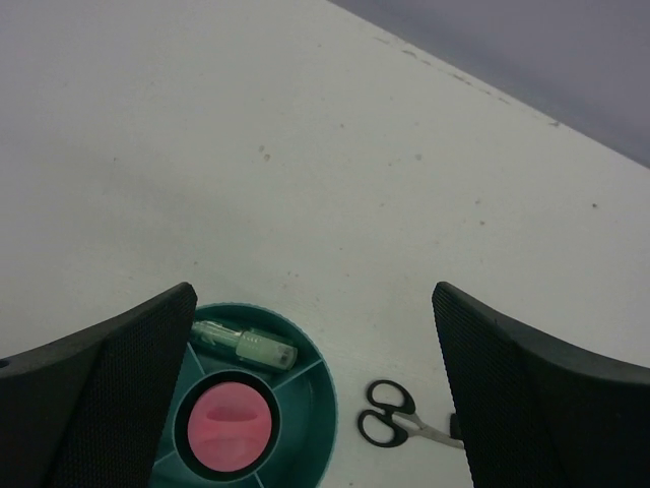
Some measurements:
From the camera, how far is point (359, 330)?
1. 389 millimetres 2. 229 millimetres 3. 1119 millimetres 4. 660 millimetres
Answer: 1. 389 millimetres
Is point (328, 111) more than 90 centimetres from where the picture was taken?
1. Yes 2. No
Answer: 2. No
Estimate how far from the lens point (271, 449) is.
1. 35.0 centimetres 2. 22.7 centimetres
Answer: 2. 22.7 centimetres
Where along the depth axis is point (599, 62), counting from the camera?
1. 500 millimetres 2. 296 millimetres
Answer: 1. 500 millimetres
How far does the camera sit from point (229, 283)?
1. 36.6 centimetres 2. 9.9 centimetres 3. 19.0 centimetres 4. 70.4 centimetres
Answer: 1. 36.6 centimetres
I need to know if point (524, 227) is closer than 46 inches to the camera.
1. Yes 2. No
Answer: 1. Yes
